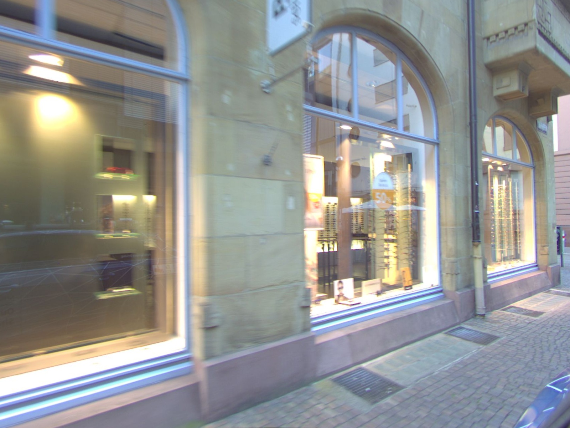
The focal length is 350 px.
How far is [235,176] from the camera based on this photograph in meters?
2.80

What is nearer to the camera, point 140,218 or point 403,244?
point 140,218

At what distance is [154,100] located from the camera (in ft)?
9.26

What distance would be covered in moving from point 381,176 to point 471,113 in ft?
6.82

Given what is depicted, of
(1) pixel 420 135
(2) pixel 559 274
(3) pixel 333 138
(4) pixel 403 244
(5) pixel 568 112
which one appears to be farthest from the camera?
(5) pixel 568 112

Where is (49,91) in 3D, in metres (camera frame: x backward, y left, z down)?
(-2.45, 1.67, -0.84)

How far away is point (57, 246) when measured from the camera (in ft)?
8.01

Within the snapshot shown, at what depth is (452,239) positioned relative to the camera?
5135mm

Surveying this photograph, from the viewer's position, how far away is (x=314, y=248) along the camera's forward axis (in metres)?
4.66

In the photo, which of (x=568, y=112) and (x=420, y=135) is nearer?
(x=420, y=135)

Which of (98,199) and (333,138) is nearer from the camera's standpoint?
(98,199)

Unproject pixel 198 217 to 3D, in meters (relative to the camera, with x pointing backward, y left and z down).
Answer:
(-2.66, 0.65, 0.02)

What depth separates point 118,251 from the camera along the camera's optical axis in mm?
2695

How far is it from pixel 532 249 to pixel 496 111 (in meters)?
3.64

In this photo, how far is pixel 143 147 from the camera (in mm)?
2806

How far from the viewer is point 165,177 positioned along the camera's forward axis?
2.88 meters

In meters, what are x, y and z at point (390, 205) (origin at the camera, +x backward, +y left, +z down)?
(-4.63, -1.36, -0.11)

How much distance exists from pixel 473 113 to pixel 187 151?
4.83 metres

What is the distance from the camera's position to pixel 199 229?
265 cm

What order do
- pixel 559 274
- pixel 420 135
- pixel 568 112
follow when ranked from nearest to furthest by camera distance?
pixel 420 135 → pixel 559 274 → pixel 568 112

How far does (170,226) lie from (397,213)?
12.0 ft

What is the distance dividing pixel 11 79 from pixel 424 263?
5337 millimetres

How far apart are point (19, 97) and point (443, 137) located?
16.5ft
